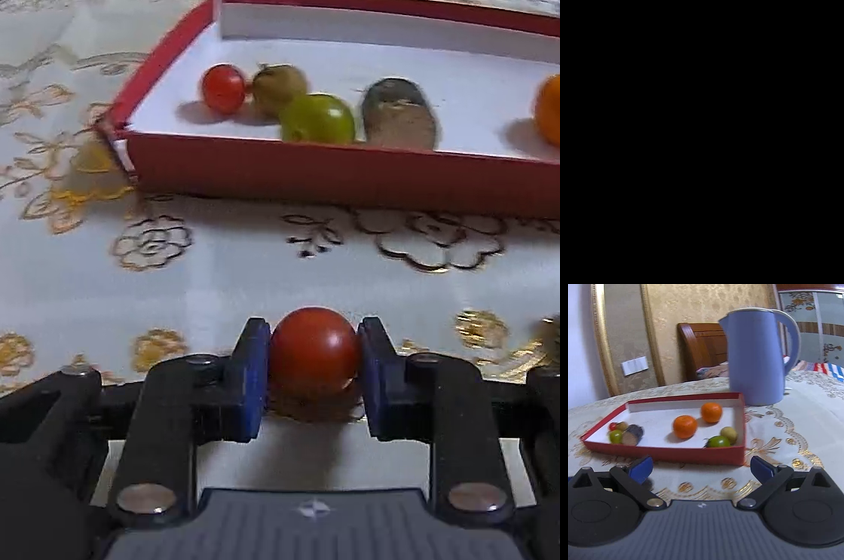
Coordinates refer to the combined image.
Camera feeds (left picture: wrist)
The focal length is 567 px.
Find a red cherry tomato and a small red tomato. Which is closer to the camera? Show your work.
Red cherry tomato: at (314, 350), depth ≈ 13.5 cm
Small red tomato: at (222, 87), depth ≈ 28.2 cm
Depths: 13.5 < 28.2
Closer to the camera: red cherry tomato
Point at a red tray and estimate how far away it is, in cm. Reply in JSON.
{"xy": [393, 186], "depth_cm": 22.4}
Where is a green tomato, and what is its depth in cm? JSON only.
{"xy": [318, 118], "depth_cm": 24.1}
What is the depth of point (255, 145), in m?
0.213
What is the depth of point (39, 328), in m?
0.176
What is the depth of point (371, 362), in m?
0.118
